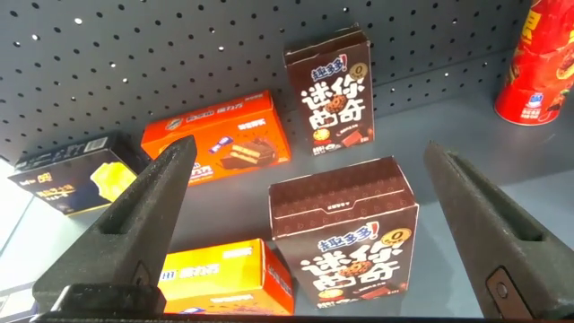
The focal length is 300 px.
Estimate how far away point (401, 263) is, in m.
0.232
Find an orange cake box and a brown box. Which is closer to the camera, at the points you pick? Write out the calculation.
Orange cake box: at (228, 278), depth ≈ 22.4 cm
Brown box: at (345, 209), depth ≈ 18.1 cm
Compare the depths: 18.1 < 22.4
Closer to the camera: brown box
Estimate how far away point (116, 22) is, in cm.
30.8
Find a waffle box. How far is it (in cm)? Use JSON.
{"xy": [76, 176], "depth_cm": 40.6}
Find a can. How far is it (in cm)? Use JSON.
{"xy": [531, 99], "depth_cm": 33.9}
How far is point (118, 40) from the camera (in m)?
0.321
